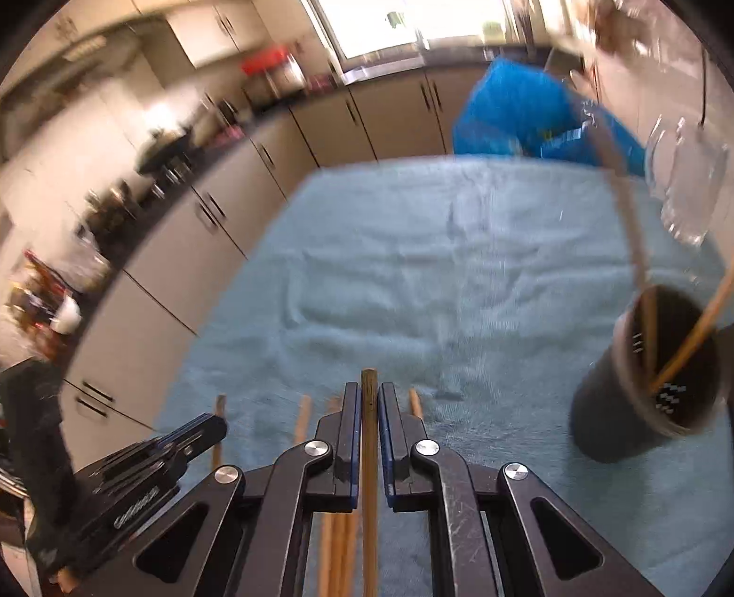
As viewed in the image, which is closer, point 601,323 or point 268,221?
point 601,323

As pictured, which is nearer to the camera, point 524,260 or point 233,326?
point 524,260

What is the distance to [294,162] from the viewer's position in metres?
1.359

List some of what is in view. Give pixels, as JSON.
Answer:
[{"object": "dark perforated utensil holder", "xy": [648, 382]}, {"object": "glass jug", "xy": [690, 192]}]

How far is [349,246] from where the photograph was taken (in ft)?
1.121

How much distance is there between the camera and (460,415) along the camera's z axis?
185 mm

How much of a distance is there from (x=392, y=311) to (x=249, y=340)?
160mm

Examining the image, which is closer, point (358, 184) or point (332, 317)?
point (332, 317)

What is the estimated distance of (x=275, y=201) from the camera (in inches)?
50.20

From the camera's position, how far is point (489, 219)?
0.980 feet

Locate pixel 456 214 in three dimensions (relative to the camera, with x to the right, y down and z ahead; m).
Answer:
(0.105, -0.100, 0.321)

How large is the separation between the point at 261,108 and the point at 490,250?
156.7 cm

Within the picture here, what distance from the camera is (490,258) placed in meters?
0.264

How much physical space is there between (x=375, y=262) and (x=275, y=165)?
3.923 feet

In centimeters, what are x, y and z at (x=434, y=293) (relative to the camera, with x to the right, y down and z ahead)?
(6.2, -0.5, 25.9)

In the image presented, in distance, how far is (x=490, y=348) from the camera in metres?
0.209

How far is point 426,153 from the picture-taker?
4.241 feet

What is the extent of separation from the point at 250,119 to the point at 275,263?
4.725ft
